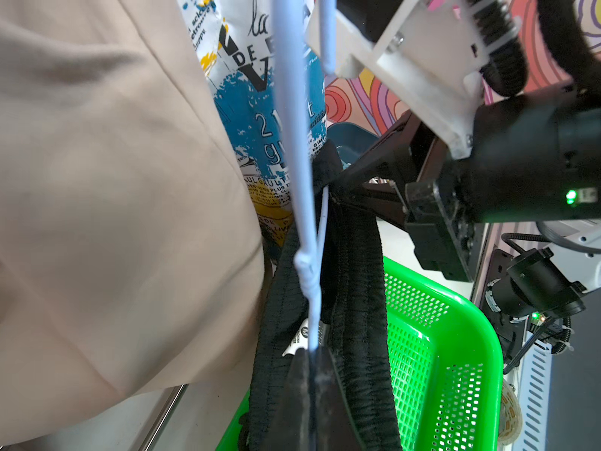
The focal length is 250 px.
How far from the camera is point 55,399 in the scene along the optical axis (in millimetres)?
143

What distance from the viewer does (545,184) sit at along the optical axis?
0.104m

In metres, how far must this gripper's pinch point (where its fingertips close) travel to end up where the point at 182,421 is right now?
0.369

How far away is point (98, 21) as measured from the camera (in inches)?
3.41

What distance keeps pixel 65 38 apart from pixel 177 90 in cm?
3.8

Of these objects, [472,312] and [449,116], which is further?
[472,312]

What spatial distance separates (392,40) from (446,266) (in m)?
0.106

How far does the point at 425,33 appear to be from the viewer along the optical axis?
0.340ft

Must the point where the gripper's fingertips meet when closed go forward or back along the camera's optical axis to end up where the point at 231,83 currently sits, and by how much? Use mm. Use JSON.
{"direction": "forward", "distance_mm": 97}

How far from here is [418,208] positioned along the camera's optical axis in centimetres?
11.4

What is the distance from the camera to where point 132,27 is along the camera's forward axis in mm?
95

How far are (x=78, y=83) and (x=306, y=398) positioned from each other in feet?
0.379

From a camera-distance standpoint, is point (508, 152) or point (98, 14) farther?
point (508, 152)

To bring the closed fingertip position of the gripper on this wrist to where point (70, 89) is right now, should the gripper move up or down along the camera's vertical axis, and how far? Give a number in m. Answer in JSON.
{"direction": "up", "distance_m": 0.090}

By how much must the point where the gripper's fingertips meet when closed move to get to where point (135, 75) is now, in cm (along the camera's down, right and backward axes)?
(-10.2, -6.6, -0.1)

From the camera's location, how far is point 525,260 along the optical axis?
13.57 inches

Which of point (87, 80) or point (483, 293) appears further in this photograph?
point (483, 293)

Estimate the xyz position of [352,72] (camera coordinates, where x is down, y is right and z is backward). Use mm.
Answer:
(-70, 26, -121)

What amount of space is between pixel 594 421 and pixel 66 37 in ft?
2.136

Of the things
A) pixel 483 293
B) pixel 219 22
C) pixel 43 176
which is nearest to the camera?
pixel 43 176

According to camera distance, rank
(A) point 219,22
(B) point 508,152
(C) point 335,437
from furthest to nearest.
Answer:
(A) point 219,22, (B) point 508,152, (C) point 335,437

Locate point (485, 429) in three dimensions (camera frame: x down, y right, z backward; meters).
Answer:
(0.212, 0.205, -0.274)

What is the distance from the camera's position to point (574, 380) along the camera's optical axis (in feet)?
1.243

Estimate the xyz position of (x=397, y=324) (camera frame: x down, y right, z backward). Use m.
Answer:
(0.156, 0.164, -0.419)

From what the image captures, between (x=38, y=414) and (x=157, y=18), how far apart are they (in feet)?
0.665

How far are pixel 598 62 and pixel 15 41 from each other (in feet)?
0.599

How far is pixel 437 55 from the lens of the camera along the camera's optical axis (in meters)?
0.107
